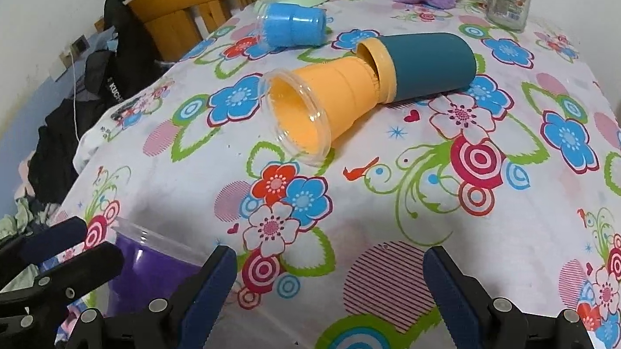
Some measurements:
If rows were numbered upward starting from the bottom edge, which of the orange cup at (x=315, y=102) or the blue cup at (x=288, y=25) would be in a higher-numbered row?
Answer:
the blue cup
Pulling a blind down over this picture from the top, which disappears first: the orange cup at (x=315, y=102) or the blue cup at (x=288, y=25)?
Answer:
the blue cup
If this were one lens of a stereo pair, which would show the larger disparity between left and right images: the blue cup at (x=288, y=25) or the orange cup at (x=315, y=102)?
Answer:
the orange cup
